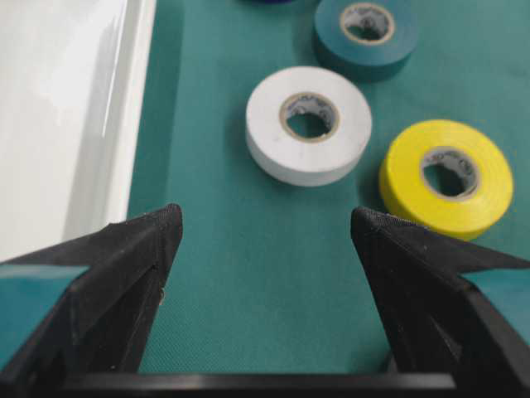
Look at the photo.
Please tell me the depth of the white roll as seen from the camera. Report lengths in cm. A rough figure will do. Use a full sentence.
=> From the viewpoint of this photo, the white roll is 29 cm away.
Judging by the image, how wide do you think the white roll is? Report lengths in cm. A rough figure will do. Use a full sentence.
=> Width-wise, the white roll comes in at 7 cm.
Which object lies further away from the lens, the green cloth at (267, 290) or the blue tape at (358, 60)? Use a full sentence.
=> Comparing the blue tape at (358, 60) and the green cloth at (267, 290), the more distant object is the blue tape.
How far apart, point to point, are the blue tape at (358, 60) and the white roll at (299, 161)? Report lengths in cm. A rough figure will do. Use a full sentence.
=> Taking depth into account, the blue tape at (358, 60) and the white roll at (299, 161) are 9 cm apart.
